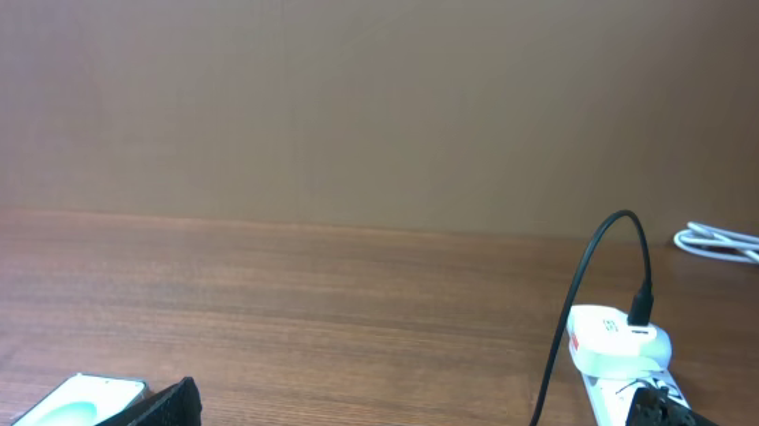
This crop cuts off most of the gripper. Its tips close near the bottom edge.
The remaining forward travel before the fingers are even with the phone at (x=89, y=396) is 17.9 centimeters.
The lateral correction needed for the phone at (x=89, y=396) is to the left.
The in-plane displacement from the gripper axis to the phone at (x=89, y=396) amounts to 24.6 centimeters to the left and 17.0 centimeters down.
